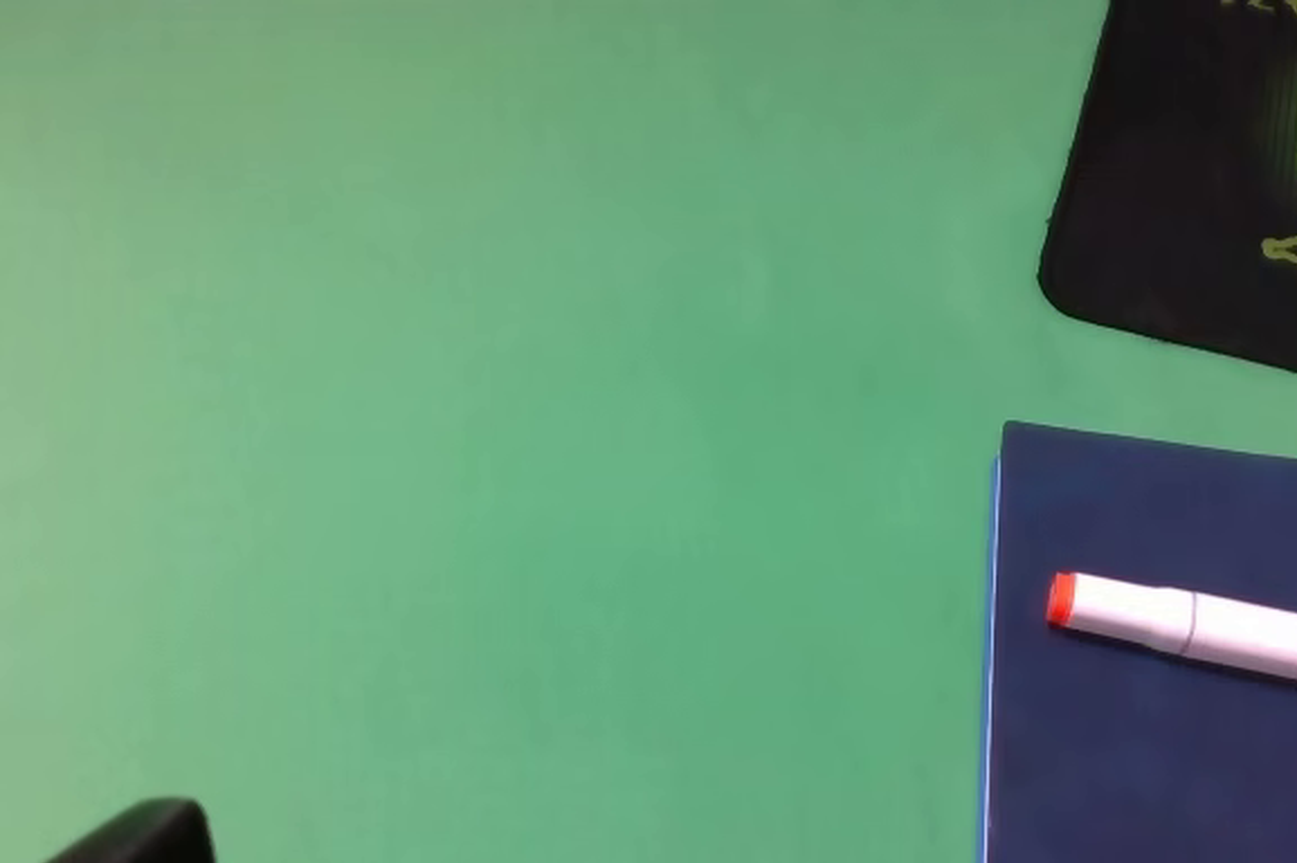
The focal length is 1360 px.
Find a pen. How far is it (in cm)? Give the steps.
Pixel: (1250, 637)
Endpoints: (1239, 667), (1251, 606)
Span in the image = √((1251 - 1239)² + (667 - 606)²) = 62 px
True span ≈ 1.7 cm
Distance = focal length × true span / span in the image = 1360 × 1.7 / 62 = 37.3 cm
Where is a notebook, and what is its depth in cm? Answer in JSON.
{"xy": [1149, 789], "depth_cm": 36.6}
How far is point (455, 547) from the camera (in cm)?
41.0
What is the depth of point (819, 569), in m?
0.41
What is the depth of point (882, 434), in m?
0.44
